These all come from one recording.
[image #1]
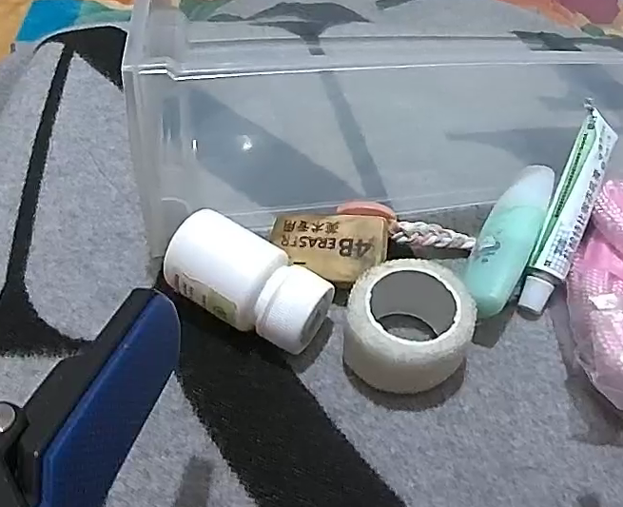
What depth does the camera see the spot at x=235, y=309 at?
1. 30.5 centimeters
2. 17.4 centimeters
2. 17.4 centimeters
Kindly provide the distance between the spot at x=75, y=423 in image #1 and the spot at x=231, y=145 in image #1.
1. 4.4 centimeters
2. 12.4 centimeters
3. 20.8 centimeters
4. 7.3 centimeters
2. 12.4 centimeters
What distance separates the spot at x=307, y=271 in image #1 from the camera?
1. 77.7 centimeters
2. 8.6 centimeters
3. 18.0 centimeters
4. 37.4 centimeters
3. 18.0 centimeters
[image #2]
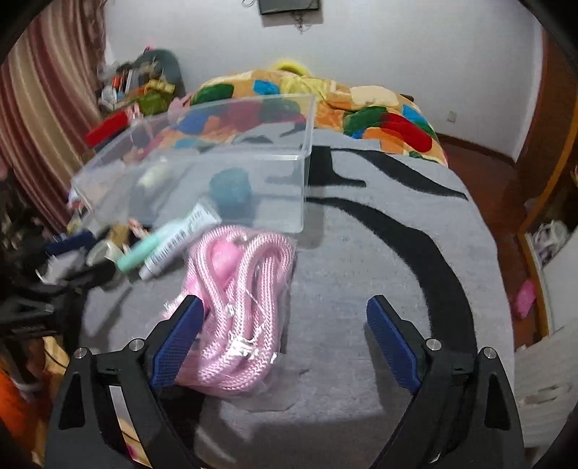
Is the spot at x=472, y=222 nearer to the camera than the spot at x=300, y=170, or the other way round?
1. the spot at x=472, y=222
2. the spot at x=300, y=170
2. the spot at x=300, y=170
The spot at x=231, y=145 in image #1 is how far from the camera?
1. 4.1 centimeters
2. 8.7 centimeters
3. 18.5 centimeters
3. 18.5 centimeters
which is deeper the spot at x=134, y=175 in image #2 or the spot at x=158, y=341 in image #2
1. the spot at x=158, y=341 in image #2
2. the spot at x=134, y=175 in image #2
2. the spot at x=134, y=175 in image #2
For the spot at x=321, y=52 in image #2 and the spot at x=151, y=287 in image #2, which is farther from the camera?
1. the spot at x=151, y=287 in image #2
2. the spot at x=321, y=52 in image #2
2. the spot at x=321, y=52 in image #2
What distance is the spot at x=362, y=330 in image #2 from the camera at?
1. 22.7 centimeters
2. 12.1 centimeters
2. 12.1 centimeters
